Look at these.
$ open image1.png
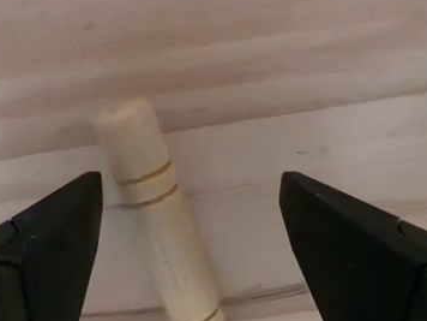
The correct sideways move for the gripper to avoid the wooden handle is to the right.
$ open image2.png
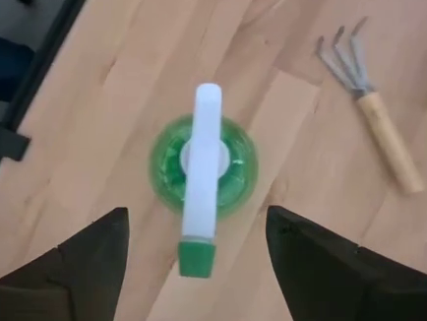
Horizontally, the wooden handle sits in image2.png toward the right.
